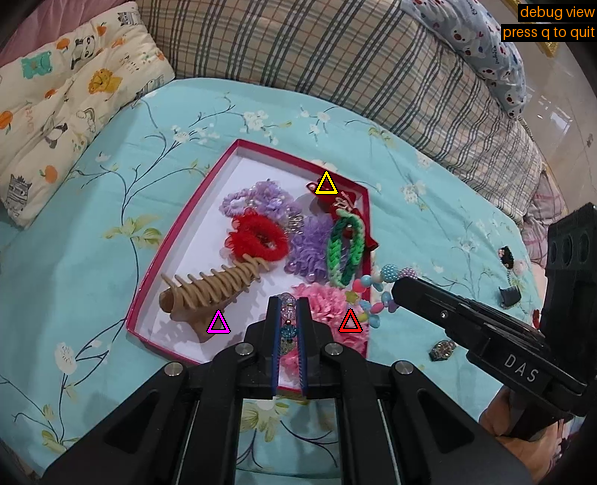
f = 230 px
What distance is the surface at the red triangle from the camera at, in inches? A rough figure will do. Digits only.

7

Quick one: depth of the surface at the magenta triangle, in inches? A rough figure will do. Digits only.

8

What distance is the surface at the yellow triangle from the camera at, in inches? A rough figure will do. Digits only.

12

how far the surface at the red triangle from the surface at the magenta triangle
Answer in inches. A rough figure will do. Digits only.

5

